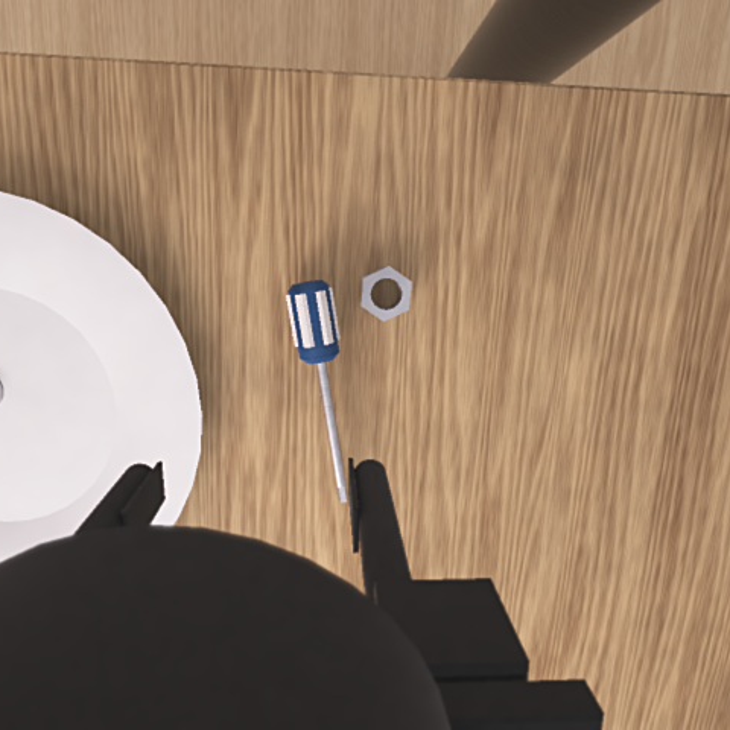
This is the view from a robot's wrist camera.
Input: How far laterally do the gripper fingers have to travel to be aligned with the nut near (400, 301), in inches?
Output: 2.2 in to the right.
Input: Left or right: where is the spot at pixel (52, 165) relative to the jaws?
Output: Left.
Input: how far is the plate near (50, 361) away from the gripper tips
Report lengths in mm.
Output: 231 mm.
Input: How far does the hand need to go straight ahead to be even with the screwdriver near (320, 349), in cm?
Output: 16.4 cm.
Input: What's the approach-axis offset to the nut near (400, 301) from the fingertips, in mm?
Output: 173 mm.
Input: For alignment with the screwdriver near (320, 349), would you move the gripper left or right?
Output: Right.
